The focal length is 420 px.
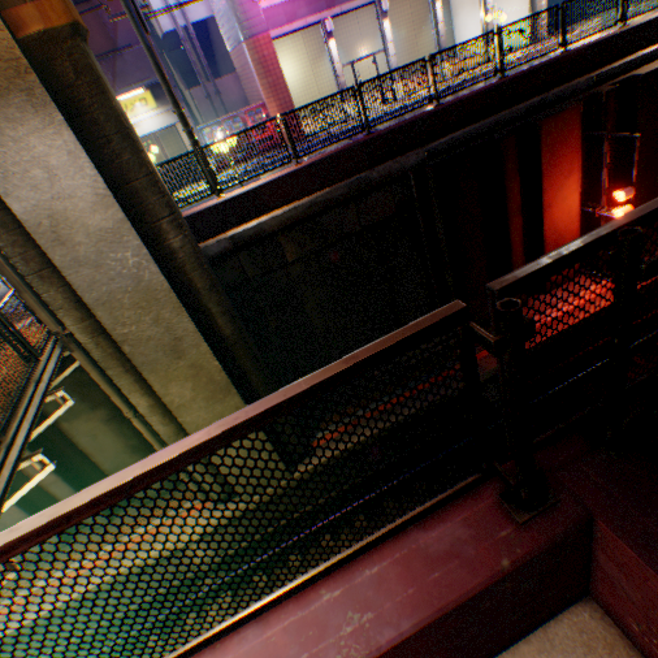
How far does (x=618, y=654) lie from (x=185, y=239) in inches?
348

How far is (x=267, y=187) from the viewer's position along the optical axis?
1126 centimetres

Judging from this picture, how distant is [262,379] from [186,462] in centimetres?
941

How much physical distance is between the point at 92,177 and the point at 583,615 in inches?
343

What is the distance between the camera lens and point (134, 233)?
26.5 feet

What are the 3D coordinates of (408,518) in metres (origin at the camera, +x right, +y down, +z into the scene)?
(0.44, 1.02, 2.19)

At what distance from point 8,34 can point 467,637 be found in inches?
356

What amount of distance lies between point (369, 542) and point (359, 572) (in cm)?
18

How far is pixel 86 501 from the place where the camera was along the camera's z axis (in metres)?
1.49

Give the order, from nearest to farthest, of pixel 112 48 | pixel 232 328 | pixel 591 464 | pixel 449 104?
pixel 591 464
pixel 232 328
pixel 449 104
pixel 112 48

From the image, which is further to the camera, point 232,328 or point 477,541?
point 232,328

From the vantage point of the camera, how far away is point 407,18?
26951 mm

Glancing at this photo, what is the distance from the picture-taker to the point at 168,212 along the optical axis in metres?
8.50

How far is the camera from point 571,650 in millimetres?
2313

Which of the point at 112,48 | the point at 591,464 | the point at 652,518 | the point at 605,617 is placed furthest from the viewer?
the point at 112,48

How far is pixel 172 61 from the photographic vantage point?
26.3 meters

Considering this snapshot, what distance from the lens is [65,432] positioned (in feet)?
37.1

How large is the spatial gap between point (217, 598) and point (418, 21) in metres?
32.7

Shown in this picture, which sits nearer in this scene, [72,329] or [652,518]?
[652,518]

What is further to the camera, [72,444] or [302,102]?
[302,102]

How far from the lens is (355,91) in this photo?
11.4 metres

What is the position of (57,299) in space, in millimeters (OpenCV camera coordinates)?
(-5287, -550, 8522)

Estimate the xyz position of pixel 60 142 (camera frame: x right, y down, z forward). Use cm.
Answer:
(-435, -302, 715)
